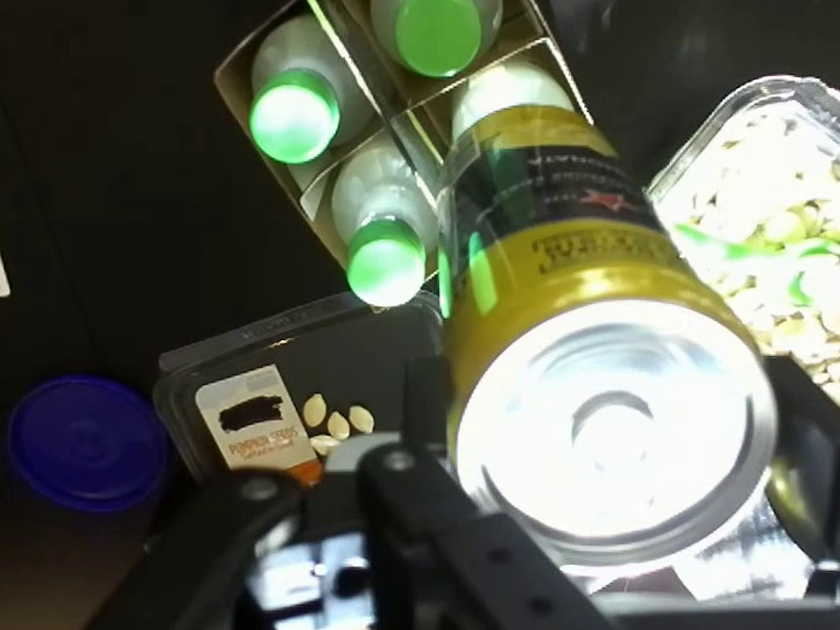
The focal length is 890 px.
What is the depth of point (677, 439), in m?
0.16
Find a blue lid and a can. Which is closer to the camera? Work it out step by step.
Blue lid: at (85, 431), depth ≈ 50.8 cm
Can: at (611, 419), depth ≈ 15.4 cm
Comparison: 15.4 < 50.8
Closer: can
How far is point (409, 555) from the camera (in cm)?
10.1
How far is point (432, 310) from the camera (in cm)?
47.7
